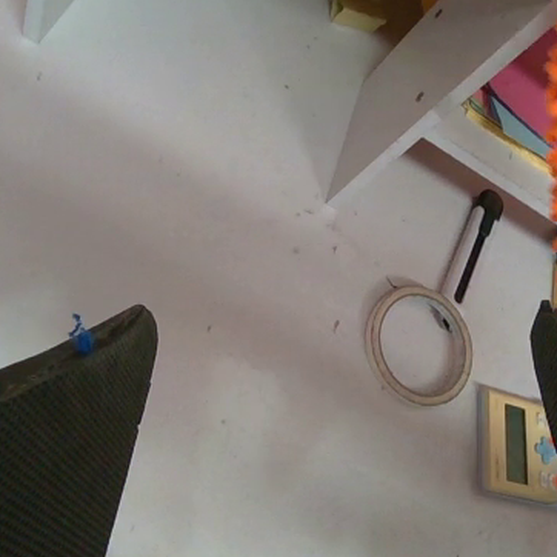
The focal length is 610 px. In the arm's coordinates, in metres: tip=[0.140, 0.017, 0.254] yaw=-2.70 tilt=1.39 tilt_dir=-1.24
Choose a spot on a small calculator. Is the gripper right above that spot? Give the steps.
Small calculator: pixel (519, 457)
Where the gripper would land: (117, 455)
Offset right in the image ≈ 0.298 m
Offset up in the image ≈ 0.019 m
Image right, in the arm's axes = (cos(yaw), sin(yaw)) = (cos(-2.70), sin(-2.70)) = (-0.904, -0.427)
Image up, in the arm's axes = (-sin(yaw), cos(yaw)) = (0.427, -0.904)
Move = offset right × image right + offset up × image up = 0.298 × (-0.904, -0.427) + 0.019 × (0.427, -0.904) = (-0.261, -0.144) m
New position = tip + move = (0.140, 0.017) + (-0.261, -0.144) = (-0.121, -0.127) m
Length of the move = √((-0.261)² + (-0.144)²) = 0.298 m
Lined up (within 0.02 m)? 0.298 ≥ 0.02, so no
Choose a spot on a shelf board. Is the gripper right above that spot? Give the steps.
Shelf board: pixel (466, 142)
Where the gripper would land: (117, 455)
Offset right in the image ≈ 0.171 m
Offset up in the image ≈ 0.202 m
Image right, in the arm's axes = (cos(yaw), sin(yaw)) = (cos(-2.70), sin(-2.70)) = (-0.904, -0.427)
Image up, in the arm's axes = (-sin(yaw), cos(yaw)) = (0.427, -0.904)
Move = offset right × image right + offset up × image up = 0.171 × (-0.904, -0.427) + 0.202 × (0.427, -0.904) = (-0.068, -0.256) m
New position = tip + move = (0.140, 0.017) + (-0.068, -0.256) = (0.072, -0.239) m
Length of the move = √((-0.068)² + (-0.256)²) = 0.265 m
Lined up (within 0.02 m)? 0.265 ≥ 0.02, so no
